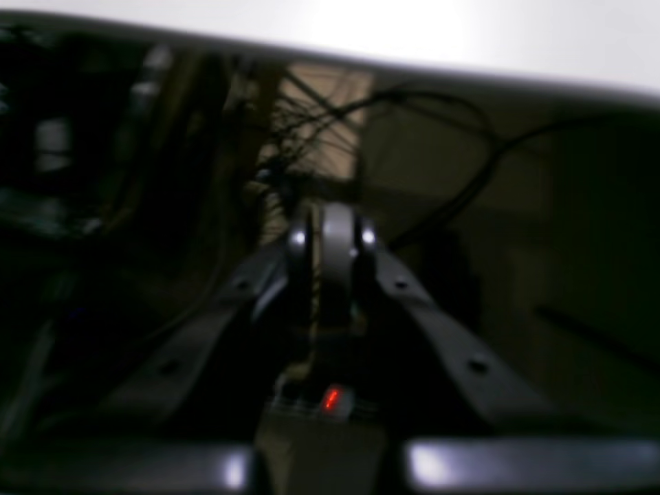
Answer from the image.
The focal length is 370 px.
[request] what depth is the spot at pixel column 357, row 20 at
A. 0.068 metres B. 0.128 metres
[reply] B
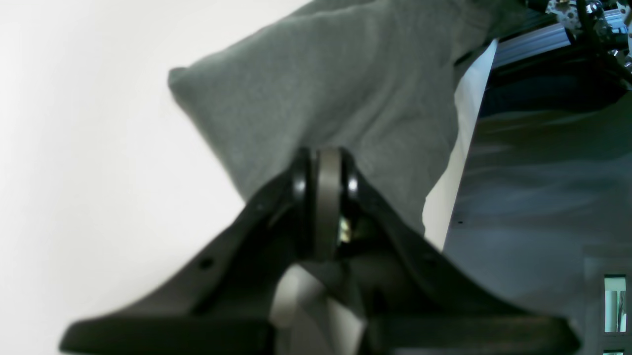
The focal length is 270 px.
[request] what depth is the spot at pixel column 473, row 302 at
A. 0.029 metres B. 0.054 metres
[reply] B
